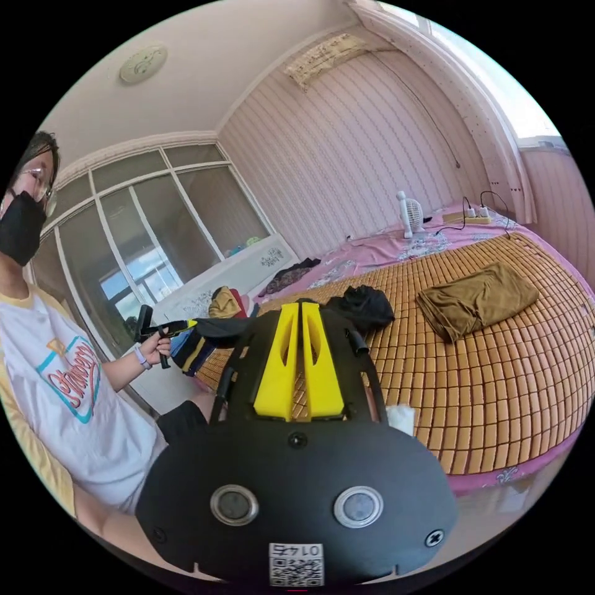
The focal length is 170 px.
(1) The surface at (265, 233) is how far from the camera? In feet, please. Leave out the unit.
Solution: 8.3
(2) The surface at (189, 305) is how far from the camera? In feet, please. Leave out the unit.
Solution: 4.7
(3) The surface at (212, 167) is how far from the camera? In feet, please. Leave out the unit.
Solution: 6.2
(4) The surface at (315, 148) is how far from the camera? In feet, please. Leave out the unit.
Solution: 5.0
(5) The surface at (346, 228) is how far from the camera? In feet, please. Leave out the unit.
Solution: 6.6
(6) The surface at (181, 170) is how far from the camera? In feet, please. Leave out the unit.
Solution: 5.0
